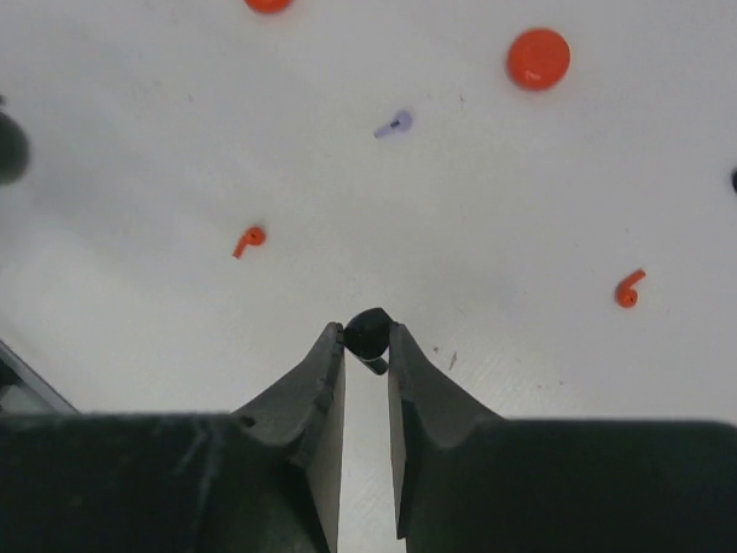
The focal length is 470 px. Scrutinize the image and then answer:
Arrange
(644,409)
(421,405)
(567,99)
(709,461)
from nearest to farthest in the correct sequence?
(709,461) → (421,405) → (644,409) → (567,99)

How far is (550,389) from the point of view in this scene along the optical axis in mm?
367

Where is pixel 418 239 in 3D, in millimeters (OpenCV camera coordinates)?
(41, -30, 386)

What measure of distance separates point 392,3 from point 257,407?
415mm

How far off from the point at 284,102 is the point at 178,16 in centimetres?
13.1

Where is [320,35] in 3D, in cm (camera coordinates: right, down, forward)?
(-4.1, -21.0, 40.7)

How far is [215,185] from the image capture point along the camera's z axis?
405 millimetres

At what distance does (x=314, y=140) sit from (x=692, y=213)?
12.27 inches

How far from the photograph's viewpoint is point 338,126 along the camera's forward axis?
399mm

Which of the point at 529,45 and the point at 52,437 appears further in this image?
the point at 529,45

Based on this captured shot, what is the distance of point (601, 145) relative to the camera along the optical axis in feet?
1.239

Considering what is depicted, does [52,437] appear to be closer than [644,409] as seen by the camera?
Yes

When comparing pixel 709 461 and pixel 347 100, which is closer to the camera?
pixel 709 461

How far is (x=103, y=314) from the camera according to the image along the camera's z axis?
1.333 ft

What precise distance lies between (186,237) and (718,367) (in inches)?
17.37

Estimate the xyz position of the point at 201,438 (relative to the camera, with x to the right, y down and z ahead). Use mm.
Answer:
(-12, 12, 33)

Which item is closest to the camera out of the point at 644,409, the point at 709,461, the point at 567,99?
the point at 709,461

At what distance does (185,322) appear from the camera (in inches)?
15.69

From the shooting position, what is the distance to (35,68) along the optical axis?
1.412 ft

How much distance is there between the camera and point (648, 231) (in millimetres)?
369

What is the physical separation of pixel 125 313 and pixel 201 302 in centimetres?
6.9

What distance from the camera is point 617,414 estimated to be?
361 millimetres

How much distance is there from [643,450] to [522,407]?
0.362 m
